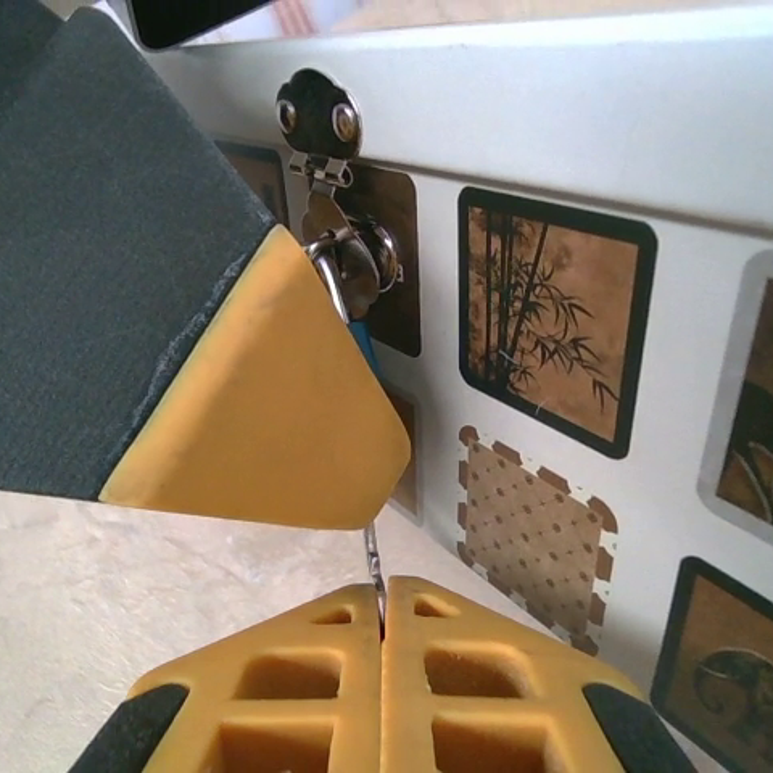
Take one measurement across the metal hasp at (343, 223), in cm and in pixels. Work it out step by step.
True span ≈ 3.6 cm
Edges: (302, 70), (368, 312)
Apparent span = √((368 - 302)² + (312 - 70)²) = 251 px
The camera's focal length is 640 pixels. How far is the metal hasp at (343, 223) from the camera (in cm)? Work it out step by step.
Depth = focal length × true span / apparent span = 640 × 3.6 / 251 = 9.2 cm
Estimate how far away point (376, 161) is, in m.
0.085
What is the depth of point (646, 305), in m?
0.063
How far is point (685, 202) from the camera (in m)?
0.055
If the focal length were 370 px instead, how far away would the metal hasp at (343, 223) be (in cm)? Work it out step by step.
Depth = focal length × true span / apparent span = 370 × 3.6 / 251 = 5.3 cm
